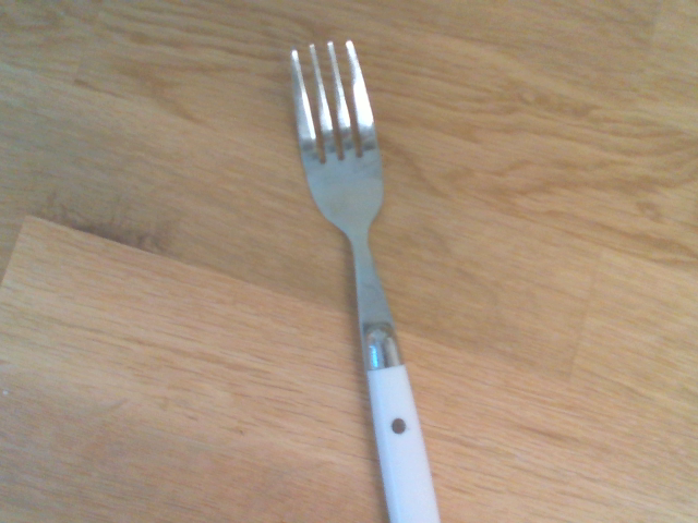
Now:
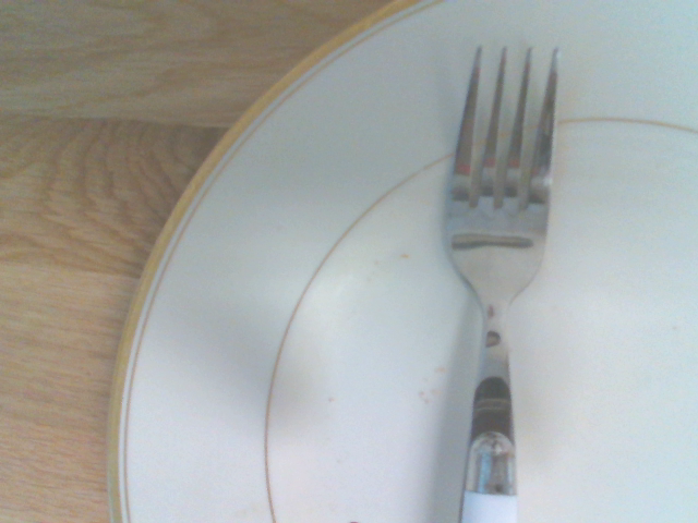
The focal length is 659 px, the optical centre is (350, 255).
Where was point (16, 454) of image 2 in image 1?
[656, 446]
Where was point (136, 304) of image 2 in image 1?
out of view
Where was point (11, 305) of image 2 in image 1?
[664, 307]
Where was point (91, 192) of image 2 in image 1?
out of view
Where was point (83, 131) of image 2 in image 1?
out of view
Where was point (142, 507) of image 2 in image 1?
out of view
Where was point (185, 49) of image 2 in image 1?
out of view
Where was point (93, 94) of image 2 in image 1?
out of view
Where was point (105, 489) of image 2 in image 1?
out of view
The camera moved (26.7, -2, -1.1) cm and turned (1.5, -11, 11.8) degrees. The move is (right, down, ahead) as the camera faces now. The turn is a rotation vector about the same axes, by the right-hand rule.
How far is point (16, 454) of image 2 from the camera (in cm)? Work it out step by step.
Same point in image 1: (656, 446)
Lens distortion: small
With the camera's turn undone = (656, 446) rotated by (-1.5, 11, -11.8) degrees = (871, 400)
Shift in x = 871 - 16 = 855 px
Pixels from centre = 871 - 350 = 521 px
Depth = (focal length * move right - pixels from centre * move ahead) / shift = (659 * 26.7 - 521 * (-1.1)) / 855 = (17595.3 - (-573.1)) / 855 = 18168.4 / 855 = 21.2 cm
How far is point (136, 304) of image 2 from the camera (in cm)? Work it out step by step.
Same point in image 1: out of view, so can't triangulate
Estimated depth ~ 18.6 cm
